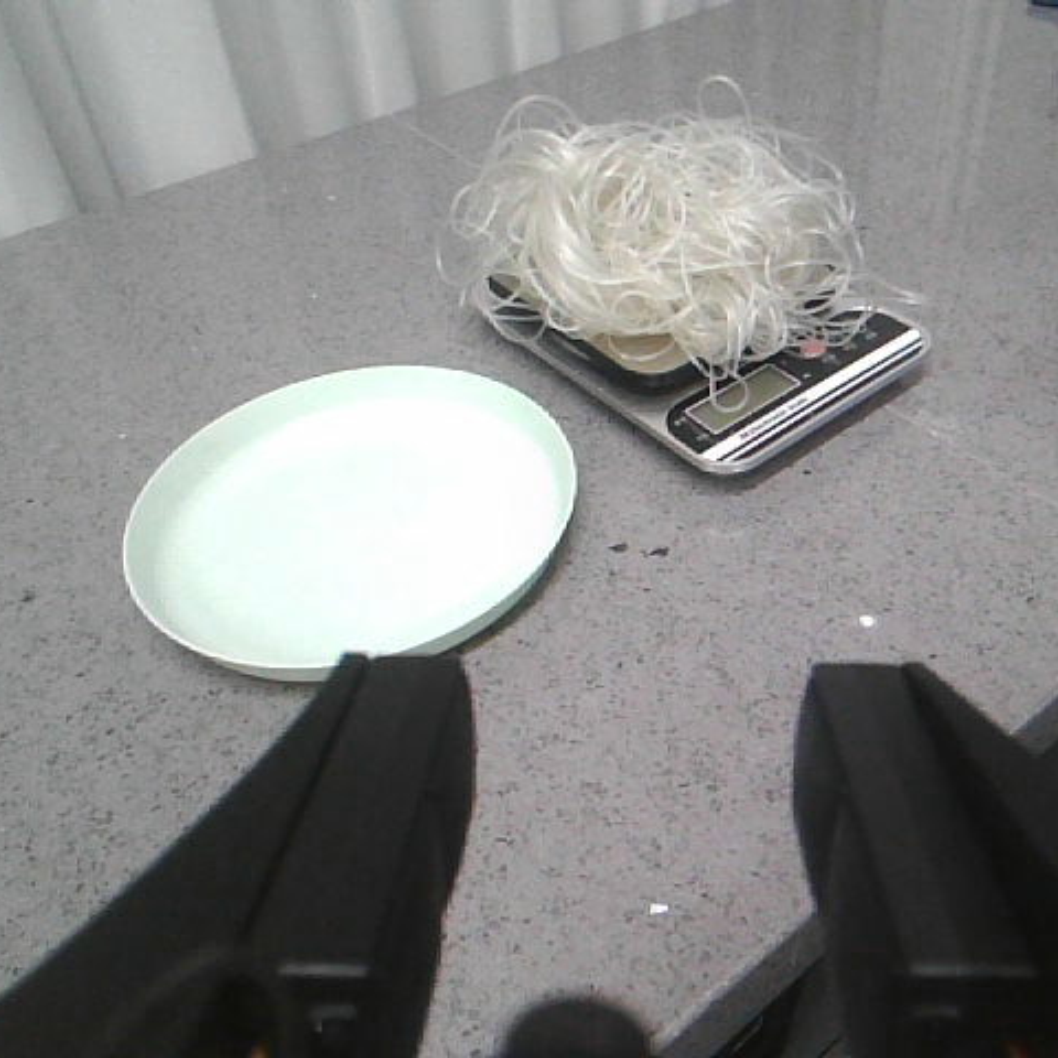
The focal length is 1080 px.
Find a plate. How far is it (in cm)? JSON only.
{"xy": [371, 508], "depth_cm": 46.4}
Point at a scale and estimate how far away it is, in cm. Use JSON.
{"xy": [730, 428], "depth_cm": 46.9}
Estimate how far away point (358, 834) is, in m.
0.09
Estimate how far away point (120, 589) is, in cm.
44.2
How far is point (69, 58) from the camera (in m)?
0.69
